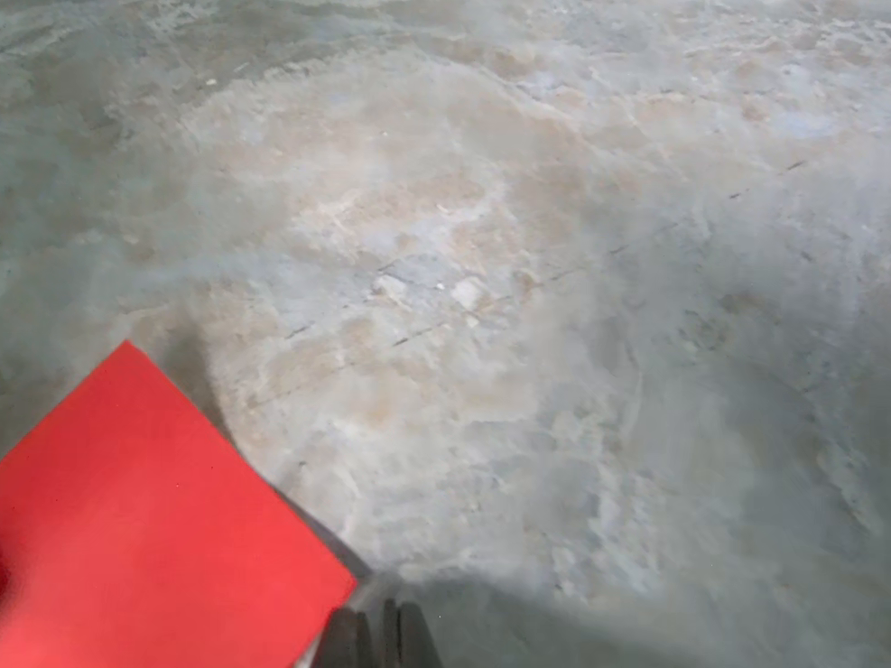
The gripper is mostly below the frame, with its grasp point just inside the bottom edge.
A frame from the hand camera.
The in-plane displacement between the gripper axis and the red paper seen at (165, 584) amounts to 0.034 m left and 0.004 m up.
In the pointing direction, the distance still to close between the jaws and the red paper is 0.009 m.
